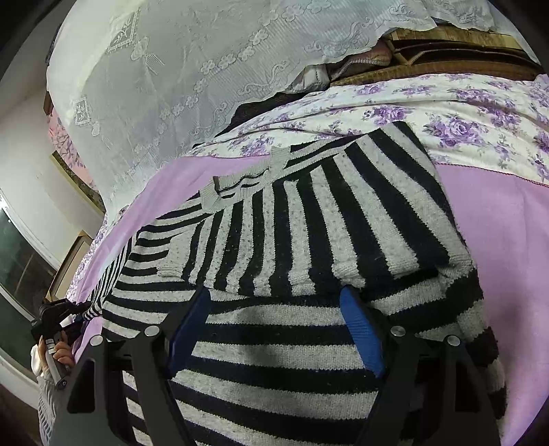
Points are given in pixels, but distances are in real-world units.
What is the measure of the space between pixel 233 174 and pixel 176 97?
45.1cm

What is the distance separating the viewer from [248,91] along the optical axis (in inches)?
18.77

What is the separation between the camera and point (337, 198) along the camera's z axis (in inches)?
6.11

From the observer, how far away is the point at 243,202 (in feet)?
0.786

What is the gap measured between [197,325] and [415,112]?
0.288m

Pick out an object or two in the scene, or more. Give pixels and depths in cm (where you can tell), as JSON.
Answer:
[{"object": "white lace cloth", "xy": [189, 68]}, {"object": "floral bedspread", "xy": [446, 113]}, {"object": "lilac sheet", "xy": [498, 233]}, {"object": "small grey-and-black striped knit sweater", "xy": [309, 240], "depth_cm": 14.8}]

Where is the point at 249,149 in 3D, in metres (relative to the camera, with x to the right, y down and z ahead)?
(-0.046, -0.151, 0.356)

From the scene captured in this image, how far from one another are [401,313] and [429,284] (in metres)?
0.021

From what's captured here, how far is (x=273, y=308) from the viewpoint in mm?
128

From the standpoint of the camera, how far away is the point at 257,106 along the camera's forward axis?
505mm

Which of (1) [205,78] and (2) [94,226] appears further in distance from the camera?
(2) [94,226]

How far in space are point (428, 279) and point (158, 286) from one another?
0.260 meters

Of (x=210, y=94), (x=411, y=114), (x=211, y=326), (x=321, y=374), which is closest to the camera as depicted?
(x=321, y=374)

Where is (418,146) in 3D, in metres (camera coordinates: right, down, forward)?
(0.117, -0.071, 0.133)

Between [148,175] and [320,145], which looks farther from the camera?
[148,175]

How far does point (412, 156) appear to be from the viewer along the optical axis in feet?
0.425

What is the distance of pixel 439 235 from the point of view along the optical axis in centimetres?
8.7

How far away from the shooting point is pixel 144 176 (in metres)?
0.742
